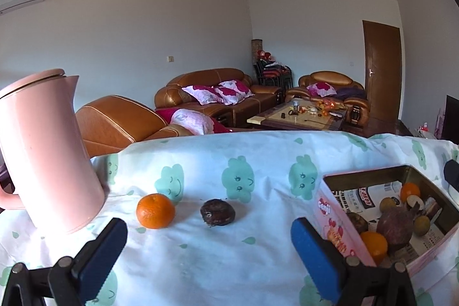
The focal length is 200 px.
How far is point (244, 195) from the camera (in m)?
0.258
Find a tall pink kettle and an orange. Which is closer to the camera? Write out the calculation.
Tall pink kettle: at (55, 139), depth ≈ 18.8 cm
Orange: at (155, 209), depth ≈ 21.6 cm
Compare the depths: 18.8 < 21.6
Closer to the camera: tall pink kettle
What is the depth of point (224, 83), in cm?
284.4
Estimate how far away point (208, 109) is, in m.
2.064
